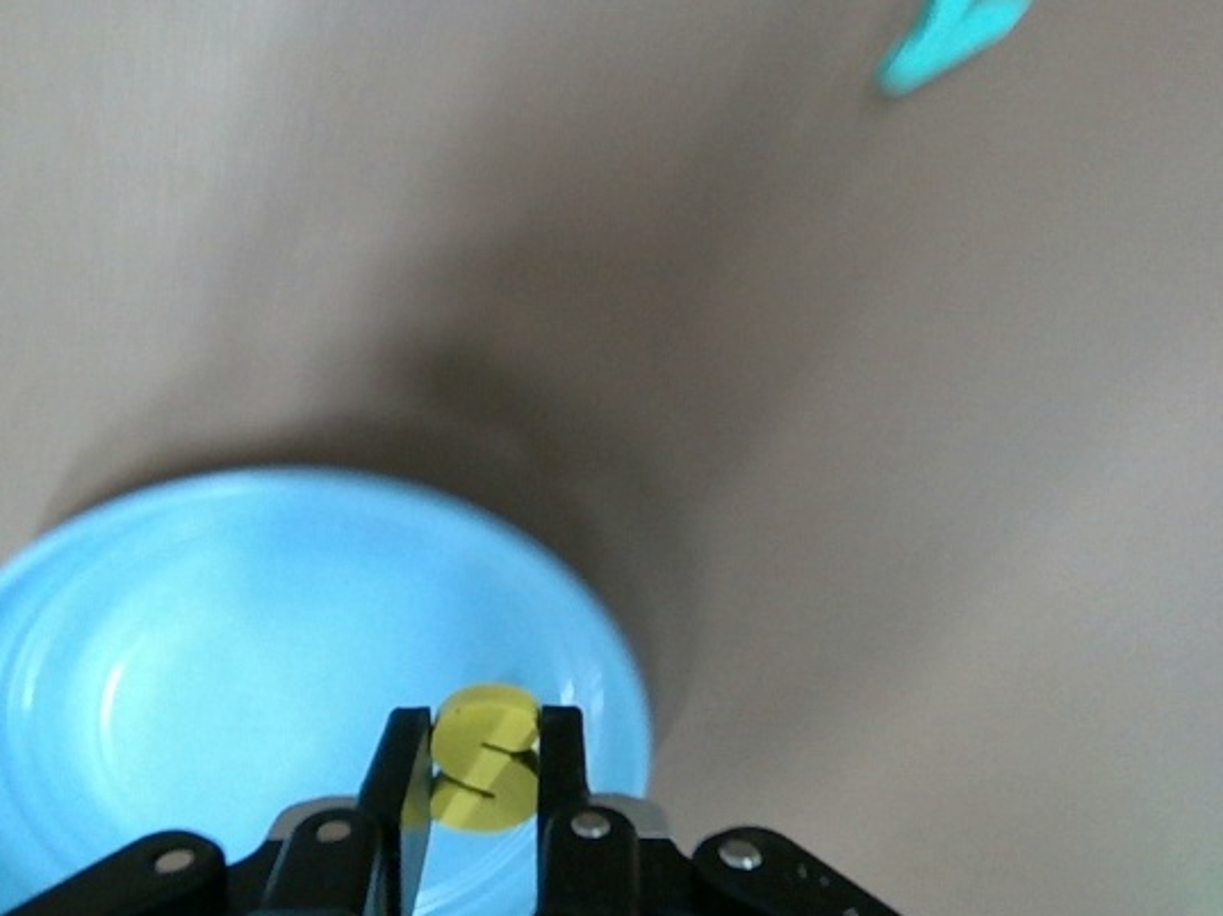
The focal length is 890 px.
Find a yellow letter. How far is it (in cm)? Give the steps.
Location: (481, 759)
Edge pixels: (483, 684), (483, 835)
Size in pixels = 835 - 684 = 151 px
Real size ≈ 2.5 cm
Depth = focal length · real size / size in pixels = 890 · 2.5 / 151 = 14.7 cm
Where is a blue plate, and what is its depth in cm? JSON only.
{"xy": [146, 666], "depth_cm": 24.5}
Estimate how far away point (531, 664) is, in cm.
25.5
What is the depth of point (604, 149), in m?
0.214
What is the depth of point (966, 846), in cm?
31.9
